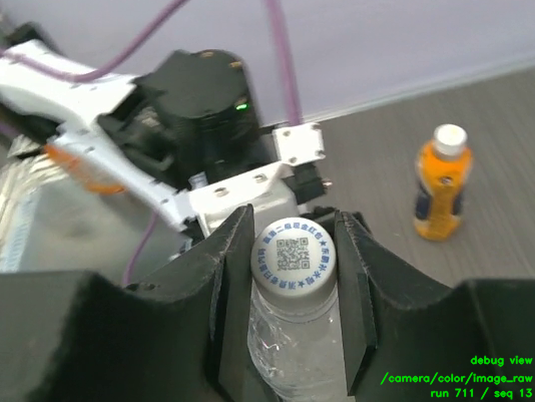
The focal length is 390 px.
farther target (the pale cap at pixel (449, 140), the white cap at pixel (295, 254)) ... the pale cap
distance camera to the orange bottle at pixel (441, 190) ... 0.463 m
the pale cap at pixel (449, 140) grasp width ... 0.035 m
